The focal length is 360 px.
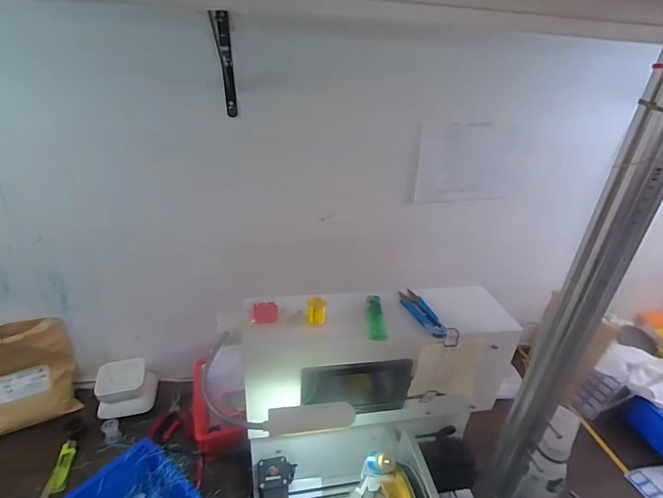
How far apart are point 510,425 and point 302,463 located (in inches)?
12.81

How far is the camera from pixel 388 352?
17.67 inches

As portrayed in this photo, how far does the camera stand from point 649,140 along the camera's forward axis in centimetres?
26.5

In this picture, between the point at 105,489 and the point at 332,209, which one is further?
the point at 332,209

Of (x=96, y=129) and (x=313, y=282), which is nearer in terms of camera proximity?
(x=96, y=129)

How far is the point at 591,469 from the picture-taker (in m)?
0.64

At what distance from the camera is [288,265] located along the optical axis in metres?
0.73

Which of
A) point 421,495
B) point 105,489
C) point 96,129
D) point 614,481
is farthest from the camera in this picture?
point 614,481

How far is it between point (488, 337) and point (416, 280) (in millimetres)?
344

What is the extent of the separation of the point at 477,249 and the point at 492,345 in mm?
345

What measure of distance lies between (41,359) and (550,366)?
0.81 meters

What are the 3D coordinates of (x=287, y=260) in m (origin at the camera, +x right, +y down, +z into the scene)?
(-0.089, 0.023, 0.726)

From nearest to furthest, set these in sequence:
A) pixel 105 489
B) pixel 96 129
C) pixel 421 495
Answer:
pixel 421 495 → pixel 96 129 → pixel 105 489

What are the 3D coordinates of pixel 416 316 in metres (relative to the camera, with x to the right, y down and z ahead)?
(0.109, 0.087, 0.464)

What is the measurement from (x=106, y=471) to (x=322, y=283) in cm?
46.4

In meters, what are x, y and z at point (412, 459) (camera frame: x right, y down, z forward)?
(0.101, 0.262, 0.452)

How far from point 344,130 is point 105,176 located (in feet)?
1.36

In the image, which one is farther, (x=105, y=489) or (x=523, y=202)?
(x=523, y=202)

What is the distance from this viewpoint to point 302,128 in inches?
26.19

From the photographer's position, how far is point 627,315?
1086 millimetres

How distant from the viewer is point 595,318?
343 mm

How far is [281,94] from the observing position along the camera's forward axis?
62.0 cm

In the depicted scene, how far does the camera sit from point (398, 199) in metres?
0.77
